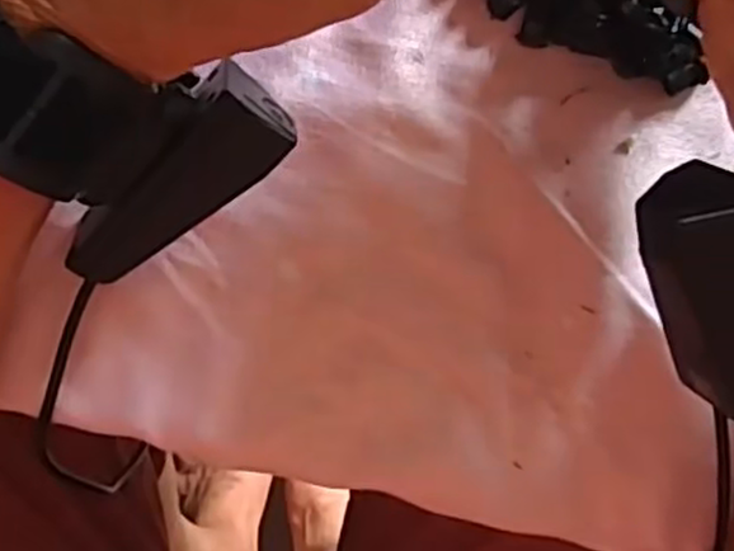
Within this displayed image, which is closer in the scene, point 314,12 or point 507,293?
point 314,12

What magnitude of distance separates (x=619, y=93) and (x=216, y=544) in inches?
18.89

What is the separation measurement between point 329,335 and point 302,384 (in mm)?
17

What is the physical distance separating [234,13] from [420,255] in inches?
4.44

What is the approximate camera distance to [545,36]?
28.1 centimetres

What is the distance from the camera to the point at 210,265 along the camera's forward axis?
0.933 ft

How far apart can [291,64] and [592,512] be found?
17.7 centimetres

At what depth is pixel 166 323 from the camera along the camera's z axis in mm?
286

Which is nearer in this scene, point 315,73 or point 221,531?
point 315,73

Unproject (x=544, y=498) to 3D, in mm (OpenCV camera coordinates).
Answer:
(59, 74, 303)

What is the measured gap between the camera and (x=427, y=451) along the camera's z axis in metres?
0.295

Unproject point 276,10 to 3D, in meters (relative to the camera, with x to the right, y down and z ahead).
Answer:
(-0.021, -0.062, 0.205)

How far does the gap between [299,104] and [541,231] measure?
0.287 feet

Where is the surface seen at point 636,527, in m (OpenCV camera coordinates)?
(0.089, 0.082, 0.300)

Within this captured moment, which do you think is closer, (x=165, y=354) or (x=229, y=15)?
(x=229, y=15)

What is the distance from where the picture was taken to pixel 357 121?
281 millimetres

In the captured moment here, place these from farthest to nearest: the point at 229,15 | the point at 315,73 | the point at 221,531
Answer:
the point at 221,531 > the point at 315,73 > the point at 229,15

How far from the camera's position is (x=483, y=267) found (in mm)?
290

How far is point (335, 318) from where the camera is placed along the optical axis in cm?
28.8

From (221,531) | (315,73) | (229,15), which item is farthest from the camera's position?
(221,531)

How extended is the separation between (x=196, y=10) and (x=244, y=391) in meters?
0.133

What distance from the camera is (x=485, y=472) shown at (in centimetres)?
29.8

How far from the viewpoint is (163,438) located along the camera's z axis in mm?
292
